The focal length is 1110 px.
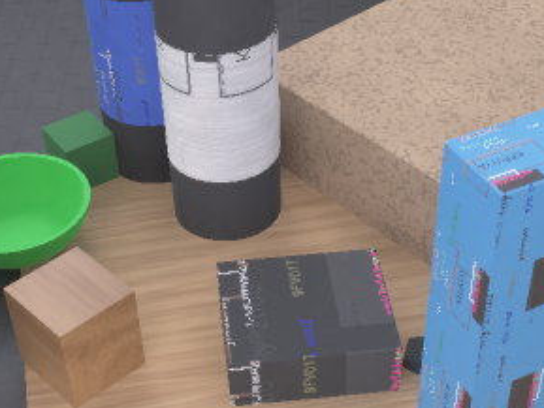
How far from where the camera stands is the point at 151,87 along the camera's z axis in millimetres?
603

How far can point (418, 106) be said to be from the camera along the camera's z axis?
0.596 meters

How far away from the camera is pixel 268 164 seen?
1.916ft

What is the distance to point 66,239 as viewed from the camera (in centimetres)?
57.2

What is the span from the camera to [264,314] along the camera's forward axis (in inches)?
20.25

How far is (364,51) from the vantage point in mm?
640

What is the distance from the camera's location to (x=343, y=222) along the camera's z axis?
611 millimetres

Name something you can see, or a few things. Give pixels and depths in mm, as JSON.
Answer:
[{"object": "bowl", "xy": [12, 209], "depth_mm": 620}, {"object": "block", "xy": [83, 147], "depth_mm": 623}]

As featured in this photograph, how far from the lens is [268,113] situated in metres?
0.566
